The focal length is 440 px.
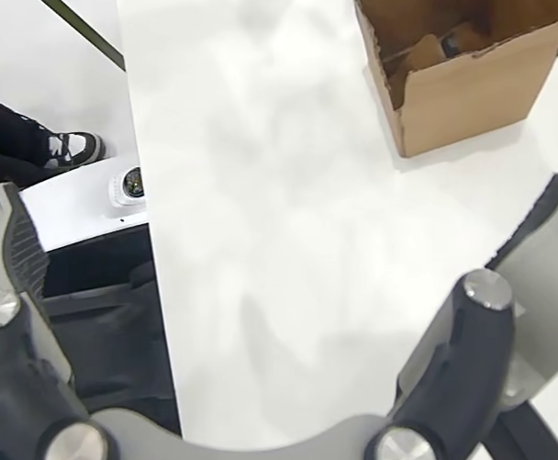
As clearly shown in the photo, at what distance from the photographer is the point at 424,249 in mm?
294

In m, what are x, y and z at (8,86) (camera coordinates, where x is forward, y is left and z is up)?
(1.245, 0.839, 0.426)

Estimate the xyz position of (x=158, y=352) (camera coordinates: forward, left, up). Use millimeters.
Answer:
(709, 197, -193)

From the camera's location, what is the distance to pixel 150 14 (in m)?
0.39

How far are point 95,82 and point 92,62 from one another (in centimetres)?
7.1

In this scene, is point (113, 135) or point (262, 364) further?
point (113, 135)

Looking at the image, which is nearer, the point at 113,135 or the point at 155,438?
the point at 155,438

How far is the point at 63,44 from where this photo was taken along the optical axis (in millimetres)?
1218

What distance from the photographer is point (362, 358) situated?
0.972 ft

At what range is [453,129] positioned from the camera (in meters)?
0.27

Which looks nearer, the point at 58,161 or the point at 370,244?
the point at 370,244

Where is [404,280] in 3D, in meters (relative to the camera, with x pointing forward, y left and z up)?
(0.295, -0.077, -0.034)

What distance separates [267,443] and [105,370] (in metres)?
0.47

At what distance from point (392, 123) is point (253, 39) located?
0.16 metres

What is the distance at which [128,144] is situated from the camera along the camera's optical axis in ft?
3.55

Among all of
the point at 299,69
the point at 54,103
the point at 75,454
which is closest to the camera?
the point at 75,454

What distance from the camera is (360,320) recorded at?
300 millimetres

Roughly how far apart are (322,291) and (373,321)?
0.04 m

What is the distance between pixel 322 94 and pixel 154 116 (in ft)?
0.50

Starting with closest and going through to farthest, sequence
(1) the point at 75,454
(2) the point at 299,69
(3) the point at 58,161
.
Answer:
(1) the point at 75,454
(2) the point at 299,69
(3) the point at 58,161

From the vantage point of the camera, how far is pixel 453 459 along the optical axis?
0.07 meters

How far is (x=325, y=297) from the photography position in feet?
1.02

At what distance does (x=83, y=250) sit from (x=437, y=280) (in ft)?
1.84
